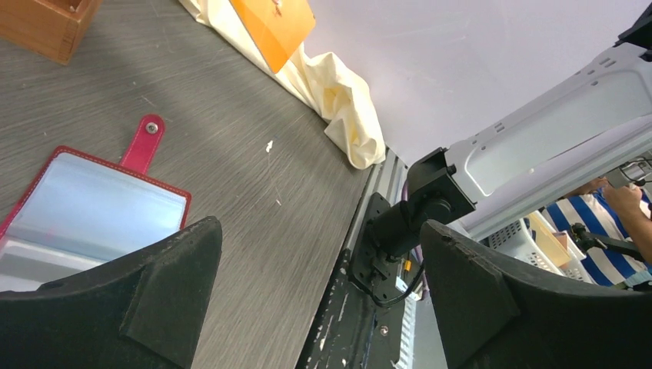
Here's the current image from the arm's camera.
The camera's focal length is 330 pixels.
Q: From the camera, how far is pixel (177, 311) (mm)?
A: 103 mm
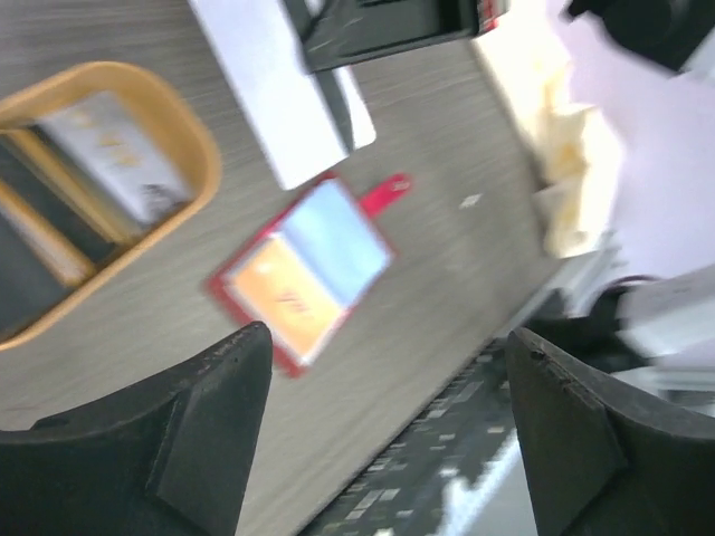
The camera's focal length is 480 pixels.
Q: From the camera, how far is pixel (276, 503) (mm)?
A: 370 mm
